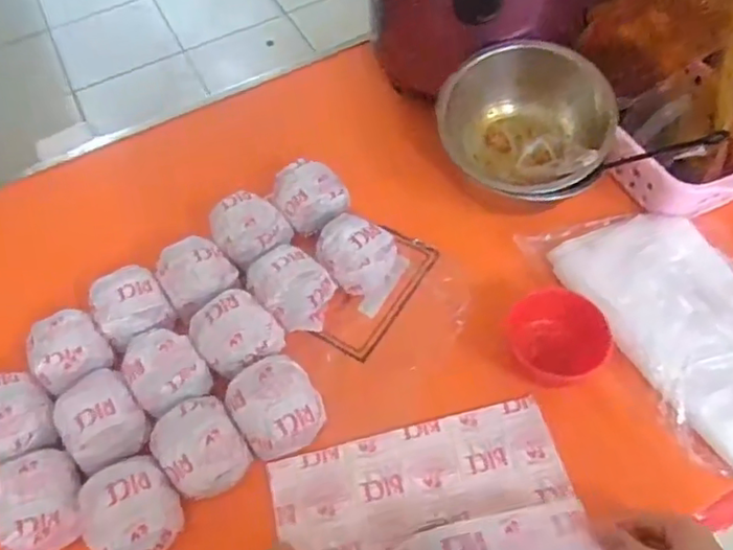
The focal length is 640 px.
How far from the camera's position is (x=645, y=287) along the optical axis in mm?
574

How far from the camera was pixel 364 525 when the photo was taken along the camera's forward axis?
542mm

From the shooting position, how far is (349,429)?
1.951ft

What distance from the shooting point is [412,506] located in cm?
54.9

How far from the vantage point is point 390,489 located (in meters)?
0.56

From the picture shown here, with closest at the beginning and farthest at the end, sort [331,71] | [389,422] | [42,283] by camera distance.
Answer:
[389,422]
[42,283]
[331,71]

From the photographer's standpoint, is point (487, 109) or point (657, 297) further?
point (487, 109)

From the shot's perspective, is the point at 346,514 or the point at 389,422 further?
the point at 389,422

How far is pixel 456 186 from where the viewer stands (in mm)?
761

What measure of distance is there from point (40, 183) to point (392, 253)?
17.75 inches

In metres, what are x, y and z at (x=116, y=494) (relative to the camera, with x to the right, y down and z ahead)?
(-0.199, 0.174, 0.516)

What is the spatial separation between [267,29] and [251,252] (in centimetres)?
194.0

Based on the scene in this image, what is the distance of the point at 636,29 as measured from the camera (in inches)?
26.64

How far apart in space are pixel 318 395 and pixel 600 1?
19.87 inches

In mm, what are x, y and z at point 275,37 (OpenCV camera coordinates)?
(-329, -861, 2294)

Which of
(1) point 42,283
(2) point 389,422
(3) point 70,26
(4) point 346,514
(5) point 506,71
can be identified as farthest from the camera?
(3) point 70,26

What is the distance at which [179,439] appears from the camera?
0.54 metres

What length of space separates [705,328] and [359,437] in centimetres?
31.6

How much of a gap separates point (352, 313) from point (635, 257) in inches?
10.77

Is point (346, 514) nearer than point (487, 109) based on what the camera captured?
Yes

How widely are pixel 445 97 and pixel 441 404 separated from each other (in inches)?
12.41

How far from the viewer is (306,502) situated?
1.829ft

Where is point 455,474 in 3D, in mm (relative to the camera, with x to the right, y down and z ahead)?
(76, 171, 560)
